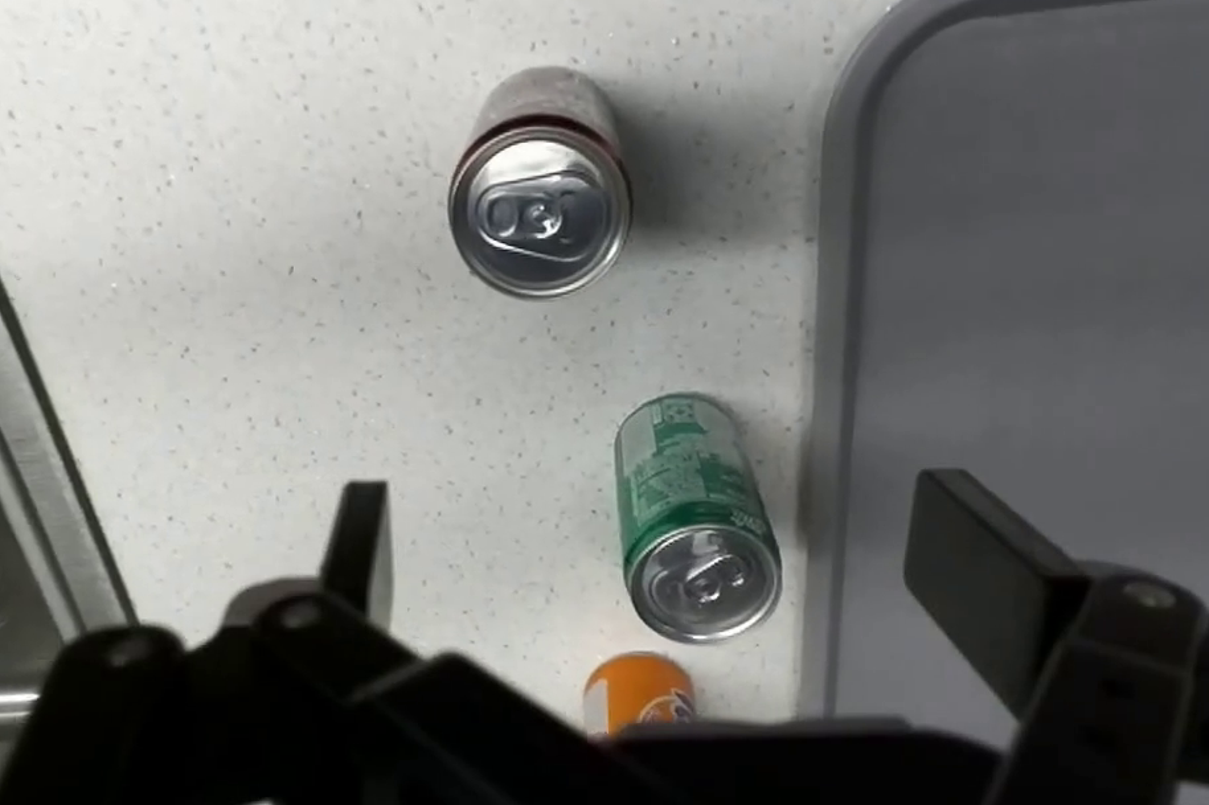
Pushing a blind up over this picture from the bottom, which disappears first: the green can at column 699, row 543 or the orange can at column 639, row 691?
The orange can.
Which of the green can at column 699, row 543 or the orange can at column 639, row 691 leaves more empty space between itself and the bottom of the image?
The green can.
